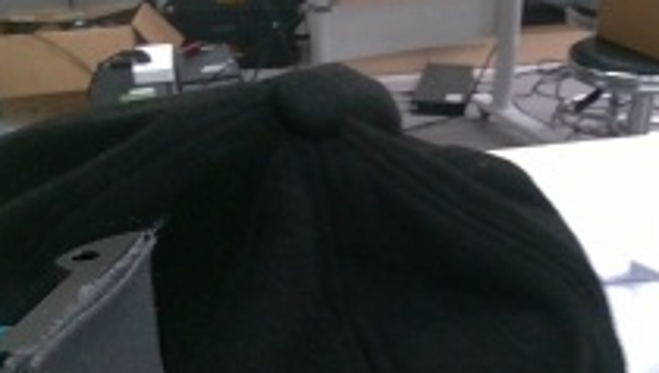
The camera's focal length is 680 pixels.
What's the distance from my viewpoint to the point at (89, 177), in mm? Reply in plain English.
Looking through the camera, the point at (89, 177) is about 177 mm away.
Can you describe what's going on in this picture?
A black cap with a fabric-covered button on top fills most of the foreground, with a grey, rough-edged piece poking in at the lower left. Behind it is a cluttered room with cardboard boxes, loose cables, dark equipment on the floor and a light-coloured table leg. A bright white surface stretches off to the right.
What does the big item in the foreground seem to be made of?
It seems to be made of a soft, dark fabric, with visible stitched seams.
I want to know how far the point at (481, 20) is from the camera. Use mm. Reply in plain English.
Along the camera's viewing axis, the point at (481, 20) is 2003 mm out.
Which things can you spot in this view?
I can spot a black cap, a grey piece with a frayed-looking edge, cardboard boxes, cables, a dark box on the floor, a round dark stool-like seat, a pale table leg and a white surface.
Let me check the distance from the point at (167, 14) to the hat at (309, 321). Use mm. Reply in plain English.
From the point at (167, 14) to the hat at (309, 321) it is 2639 mm.
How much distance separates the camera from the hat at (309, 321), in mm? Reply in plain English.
The picture puts the hat at (309, 321) at a depth of 163 mm.
